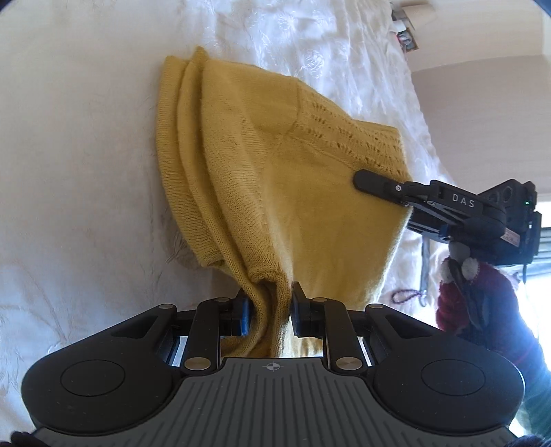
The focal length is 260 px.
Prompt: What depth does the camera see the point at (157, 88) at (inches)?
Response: The camera is 4.9 in from the point at (157, 88).

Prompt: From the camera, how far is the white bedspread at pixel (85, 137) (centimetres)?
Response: Looks like 9.6 cm.

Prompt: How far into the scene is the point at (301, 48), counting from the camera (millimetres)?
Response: About 237 mm.

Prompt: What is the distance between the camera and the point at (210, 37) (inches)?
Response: That's 5.8 in.

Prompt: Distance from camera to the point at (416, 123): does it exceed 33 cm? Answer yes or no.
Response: Yes

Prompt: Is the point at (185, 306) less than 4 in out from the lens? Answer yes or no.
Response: No

